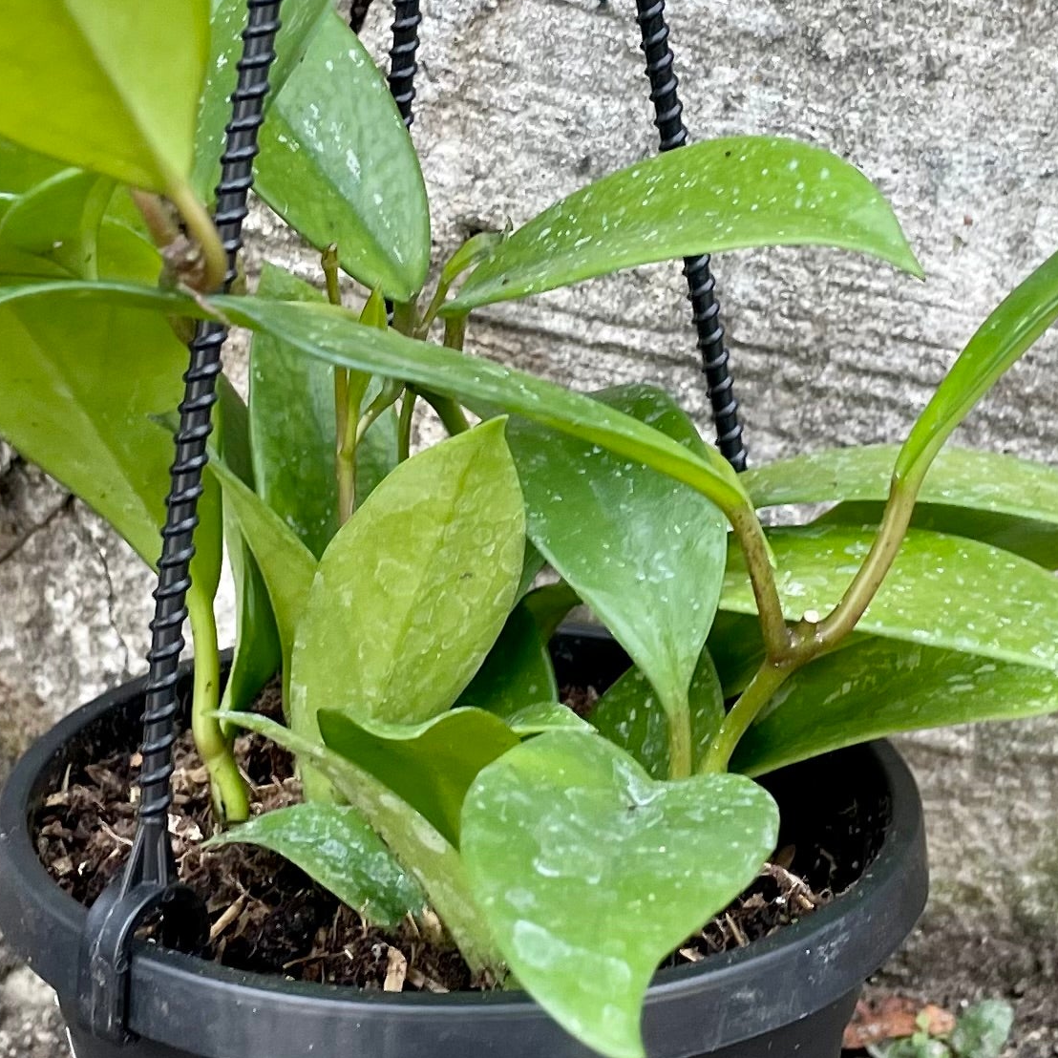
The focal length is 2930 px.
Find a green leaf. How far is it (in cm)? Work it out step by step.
Position in the image: (478, 385)
Edge pixels: (216, 300), (741, 488)
Size in pixels = √((741 - 216)² + (488 - 300)²) = 558 px
Physical size ≈ 8.2 cm
Distance = focal length · physical size / size in pixels = 2930 · 8.2 / 558 = 43.1 cm
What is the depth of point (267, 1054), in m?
0.462
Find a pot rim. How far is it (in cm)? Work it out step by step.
Position in the image: (444, 1022)
Edge pixels: (16, 953), (880, 962)
Size in pixels = √((880 - 16)² + (962 - 953)²) = 864 px
Physical size ≈ 13.7 cm
Distance = focal length · physical size / size in pixels = 2930 · 13.7 / 864 = 46.5 cm
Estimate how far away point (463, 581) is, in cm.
48.1
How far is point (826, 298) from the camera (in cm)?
65.0
